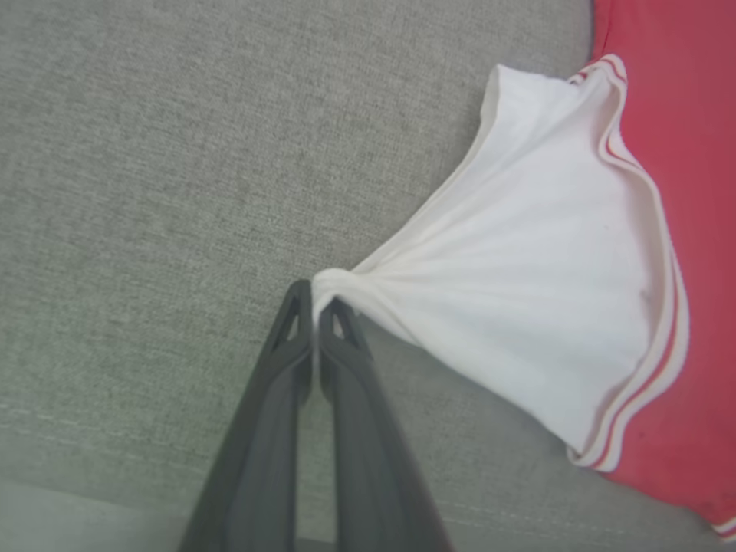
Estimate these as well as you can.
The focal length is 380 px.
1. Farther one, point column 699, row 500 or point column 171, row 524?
point column 699, row 500
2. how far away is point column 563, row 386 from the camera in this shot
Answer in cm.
13.8 cm
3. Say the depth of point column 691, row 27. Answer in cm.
18.4 cm
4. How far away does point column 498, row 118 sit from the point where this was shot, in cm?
13.5 cm
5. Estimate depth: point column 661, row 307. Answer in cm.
14.8 cm
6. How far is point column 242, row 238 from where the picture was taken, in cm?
11.1 cm
